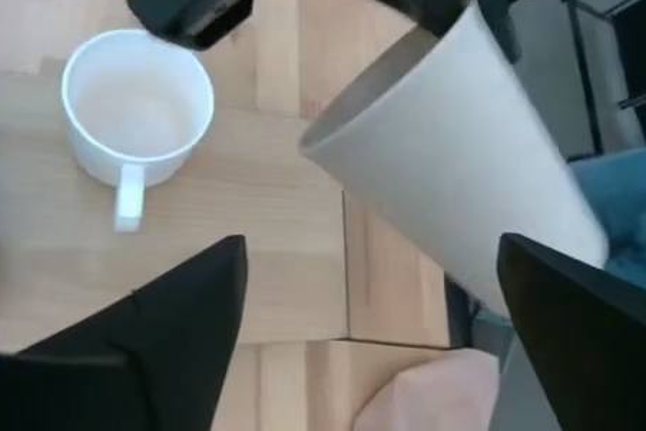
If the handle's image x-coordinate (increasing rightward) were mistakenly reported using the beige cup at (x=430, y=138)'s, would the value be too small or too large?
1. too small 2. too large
2

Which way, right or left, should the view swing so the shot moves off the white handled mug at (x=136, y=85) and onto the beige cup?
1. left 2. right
2

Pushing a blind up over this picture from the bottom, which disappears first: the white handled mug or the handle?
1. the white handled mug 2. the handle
2

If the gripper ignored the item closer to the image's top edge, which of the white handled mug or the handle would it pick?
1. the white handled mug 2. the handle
2

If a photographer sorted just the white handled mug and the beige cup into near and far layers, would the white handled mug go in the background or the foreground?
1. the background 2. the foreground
1

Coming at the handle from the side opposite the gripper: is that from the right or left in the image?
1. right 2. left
2

